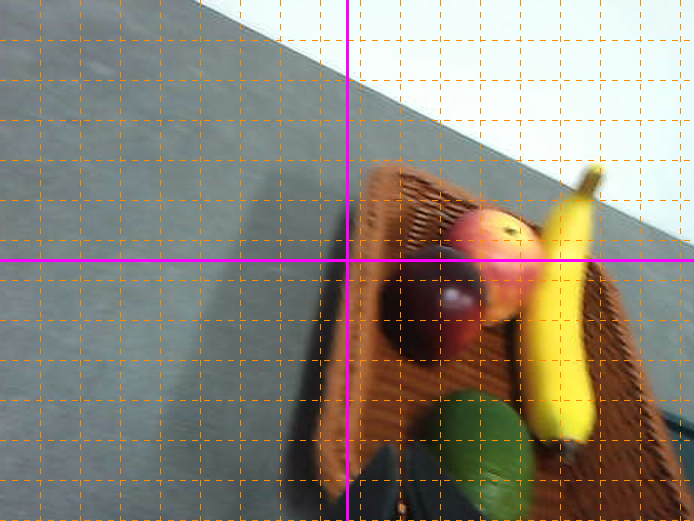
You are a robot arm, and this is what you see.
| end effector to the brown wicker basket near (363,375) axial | 167 mm |
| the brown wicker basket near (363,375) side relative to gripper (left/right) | left |
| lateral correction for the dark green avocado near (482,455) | right 34 mm |
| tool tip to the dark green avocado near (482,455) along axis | 151 mm |
